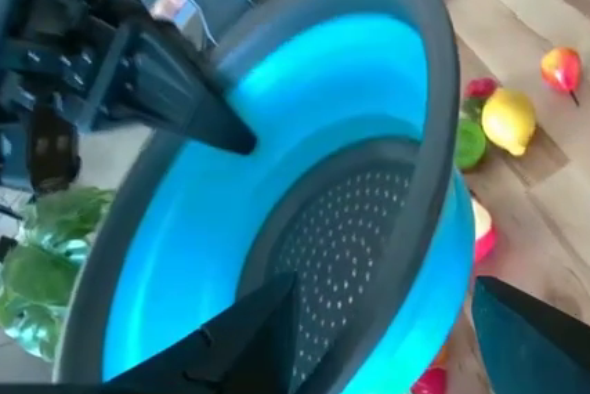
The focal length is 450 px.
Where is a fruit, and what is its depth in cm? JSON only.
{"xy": [506, 115], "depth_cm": 36.8}
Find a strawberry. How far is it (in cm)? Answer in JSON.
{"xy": [430, 387], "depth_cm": 32.6}
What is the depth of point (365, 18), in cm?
18.4
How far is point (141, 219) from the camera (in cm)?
23.2
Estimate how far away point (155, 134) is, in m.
0.241
